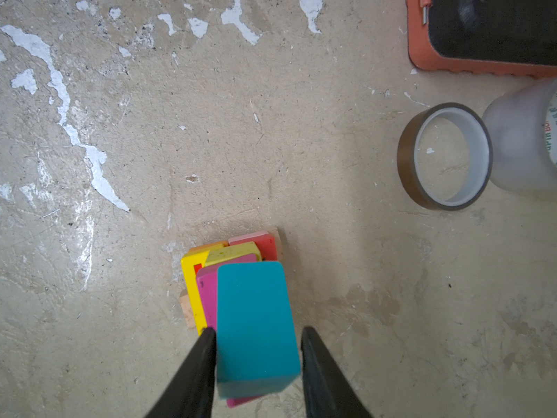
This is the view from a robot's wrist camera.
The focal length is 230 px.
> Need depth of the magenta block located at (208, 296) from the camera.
4.1 in
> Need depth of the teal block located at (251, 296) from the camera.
3.6 in
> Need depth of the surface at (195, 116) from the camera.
7.1 in
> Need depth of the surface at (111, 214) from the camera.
6.6 in
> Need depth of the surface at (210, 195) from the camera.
7.3 in
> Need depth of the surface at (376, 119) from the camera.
8.9 in
